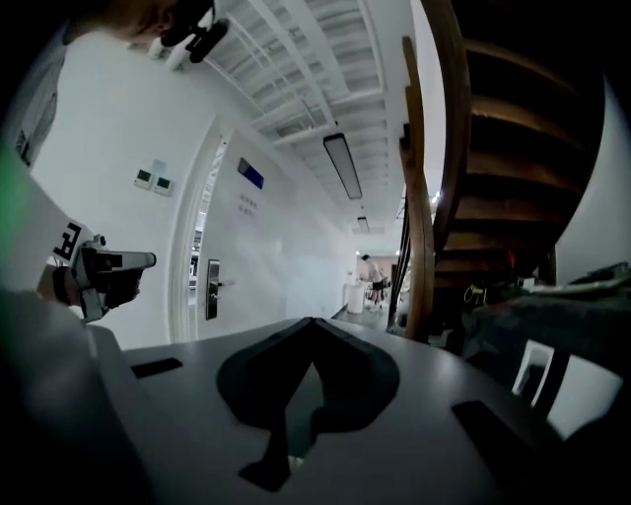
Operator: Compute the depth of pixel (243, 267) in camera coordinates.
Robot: It's roughly 95.4 centimeters from the lens.
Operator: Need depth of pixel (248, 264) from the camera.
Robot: Close to 100.9 centimeters.
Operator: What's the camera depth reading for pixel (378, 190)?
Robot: Pixel (378, 190) sits about 245.3 centimeters away.
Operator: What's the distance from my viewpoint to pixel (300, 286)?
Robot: 177.6 centimeters or so.
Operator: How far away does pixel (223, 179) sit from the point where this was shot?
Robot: It's 75.8 centimeters away.
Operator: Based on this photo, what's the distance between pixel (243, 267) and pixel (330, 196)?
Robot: About 233.9 centimeters.
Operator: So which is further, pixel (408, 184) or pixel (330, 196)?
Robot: Pixel (330, 196) is farther.
